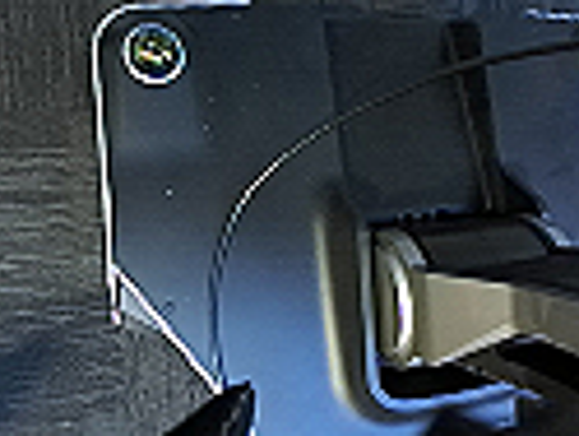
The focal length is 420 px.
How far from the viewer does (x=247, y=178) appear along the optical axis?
39.9 centimetres

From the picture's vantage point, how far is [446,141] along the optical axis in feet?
1.603

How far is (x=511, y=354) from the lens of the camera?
26.6cm

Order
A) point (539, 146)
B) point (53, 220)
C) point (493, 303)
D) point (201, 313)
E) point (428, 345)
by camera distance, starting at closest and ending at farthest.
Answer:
1. point (493, 303)
2. point (428, 345)
3. point (201, 313)
4. point (539, 146)
5. point (53, 220)

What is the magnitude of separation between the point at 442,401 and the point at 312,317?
15.2 cm

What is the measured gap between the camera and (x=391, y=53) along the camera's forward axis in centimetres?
49.7

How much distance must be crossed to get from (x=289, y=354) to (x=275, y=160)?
0.612ft

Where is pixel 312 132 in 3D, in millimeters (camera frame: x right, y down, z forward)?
(24, -86, 419)

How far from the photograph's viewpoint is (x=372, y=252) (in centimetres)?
37.3

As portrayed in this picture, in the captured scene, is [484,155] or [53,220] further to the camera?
[53,220]

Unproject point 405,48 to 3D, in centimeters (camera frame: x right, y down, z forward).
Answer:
(14.1, -20.5, 50.3)

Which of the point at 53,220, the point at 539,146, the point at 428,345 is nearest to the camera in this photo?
the point at 428,345

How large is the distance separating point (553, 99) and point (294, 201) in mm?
350

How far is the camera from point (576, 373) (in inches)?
9.44

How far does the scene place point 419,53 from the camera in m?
0.506

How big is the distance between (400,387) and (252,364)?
149 mm

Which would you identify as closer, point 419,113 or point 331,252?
point 331,252

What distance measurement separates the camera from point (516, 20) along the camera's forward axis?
1.614 ft

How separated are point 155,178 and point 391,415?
31.8 cm

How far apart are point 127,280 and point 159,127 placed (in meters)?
0.141

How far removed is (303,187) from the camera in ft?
1.342

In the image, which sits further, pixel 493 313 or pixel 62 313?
pixel 62 313

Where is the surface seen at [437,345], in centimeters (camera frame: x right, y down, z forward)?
(11.0, 9.5, 30.2)
